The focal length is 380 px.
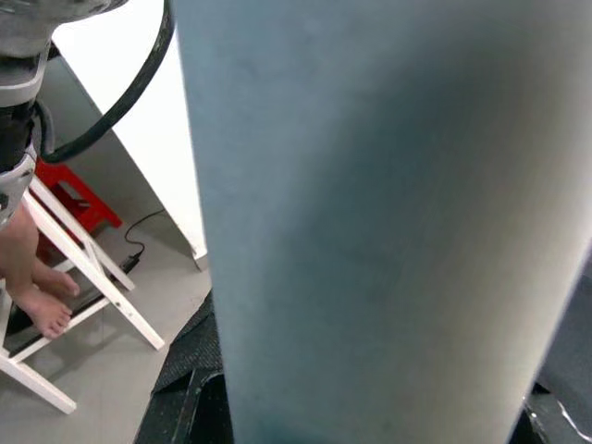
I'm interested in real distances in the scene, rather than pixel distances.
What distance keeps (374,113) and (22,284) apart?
1103mm

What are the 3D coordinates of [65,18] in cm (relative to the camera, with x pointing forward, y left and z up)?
(15.7, 9.8, 8.5)

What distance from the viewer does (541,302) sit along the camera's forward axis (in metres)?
0.058

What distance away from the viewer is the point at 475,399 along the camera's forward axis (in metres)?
0.064

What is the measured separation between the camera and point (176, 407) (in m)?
0.063

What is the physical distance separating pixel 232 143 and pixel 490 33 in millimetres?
37

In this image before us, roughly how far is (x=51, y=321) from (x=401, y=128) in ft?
3.659

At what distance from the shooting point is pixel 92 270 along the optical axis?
3.131 ft

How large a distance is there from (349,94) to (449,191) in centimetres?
1.9

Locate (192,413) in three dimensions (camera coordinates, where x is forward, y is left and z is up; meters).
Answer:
(0.062, 0.017, -0.032)

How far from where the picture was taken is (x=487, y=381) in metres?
0.063

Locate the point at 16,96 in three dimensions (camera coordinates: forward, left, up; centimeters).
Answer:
(18.2, 13.8, 6.0)

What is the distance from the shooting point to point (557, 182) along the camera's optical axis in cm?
5.3

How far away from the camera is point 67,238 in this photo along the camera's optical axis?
92.3 centimetres

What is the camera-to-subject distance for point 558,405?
0.068 meters

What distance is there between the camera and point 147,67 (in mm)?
241

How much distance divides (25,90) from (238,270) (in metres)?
0.189

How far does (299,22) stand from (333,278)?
36 mm
